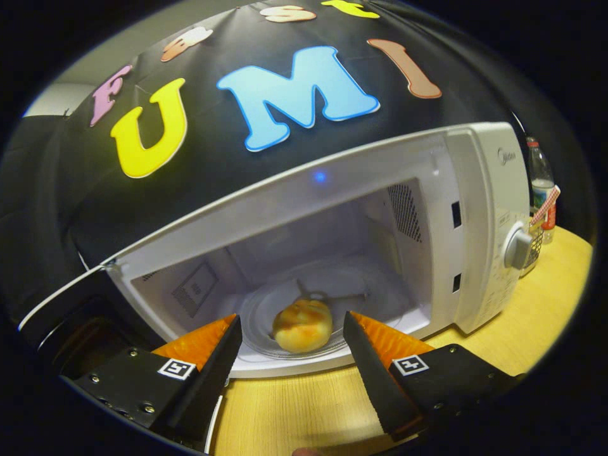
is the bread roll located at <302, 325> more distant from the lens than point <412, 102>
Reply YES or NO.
NO.
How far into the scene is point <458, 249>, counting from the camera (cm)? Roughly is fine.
14 centimetres.
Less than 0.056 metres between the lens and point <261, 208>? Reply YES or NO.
NO.
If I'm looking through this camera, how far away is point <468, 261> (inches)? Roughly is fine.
6 inches.
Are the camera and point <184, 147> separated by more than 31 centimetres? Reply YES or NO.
YES.
